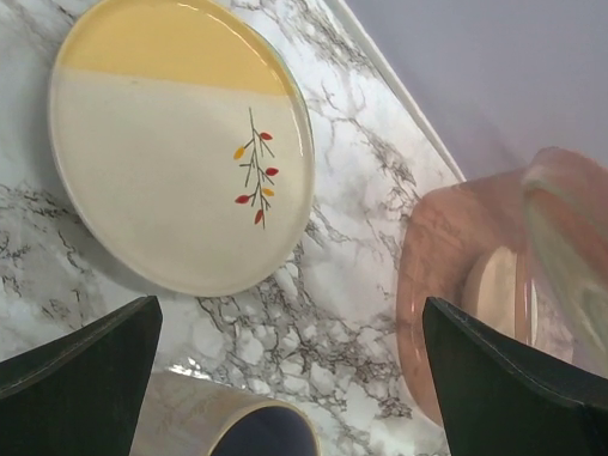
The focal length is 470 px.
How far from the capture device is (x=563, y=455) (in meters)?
0.066

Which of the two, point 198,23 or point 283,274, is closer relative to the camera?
point 198,23

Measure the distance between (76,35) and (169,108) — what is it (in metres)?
0.067

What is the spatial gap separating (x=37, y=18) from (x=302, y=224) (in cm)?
22.5

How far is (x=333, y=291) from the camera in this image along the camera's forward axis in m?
0.459

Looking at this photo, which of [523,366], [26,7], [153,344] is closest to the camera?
[523,366]

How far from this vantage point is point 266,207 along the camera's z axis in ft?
1.194

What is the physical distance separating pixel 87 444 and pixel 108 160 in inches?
8.31

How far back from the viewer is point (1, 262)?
0.872ft

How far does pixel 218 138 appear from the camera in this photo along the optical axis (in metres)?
0.338

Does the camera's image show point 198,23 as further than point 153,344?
Yes

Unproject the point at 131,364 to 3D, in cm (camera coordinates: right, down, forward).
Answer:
(-4.7, 3.7, 12.5)

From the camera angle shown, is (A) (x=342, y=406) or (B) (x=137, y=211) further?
(A) (x=342, y=406)

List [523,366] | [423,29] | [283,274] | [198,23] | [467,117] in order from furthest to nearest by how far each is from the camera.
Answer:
[467,117] → [423,29] → [283,274] → [198,23] → [523,366]

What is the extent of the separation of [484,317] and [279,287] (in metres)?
0.315

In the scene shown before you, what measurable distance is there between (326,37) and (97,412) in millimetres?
451

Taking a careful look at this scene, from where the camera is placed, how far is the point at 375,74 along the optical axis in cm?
53.9

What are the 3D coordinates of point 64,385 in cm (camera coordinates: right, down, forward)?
(-4.8, 3.2, 9.2)

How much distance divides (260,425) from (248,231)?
140 millimetres

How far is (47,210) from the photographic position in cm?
28.5

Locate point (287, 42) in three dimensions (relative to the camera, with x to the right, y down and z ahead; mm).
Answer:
(-15, -172, 443)

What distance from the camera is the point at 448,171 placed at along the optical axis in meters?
0.642

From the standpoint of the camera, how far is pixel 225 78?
34.7cm
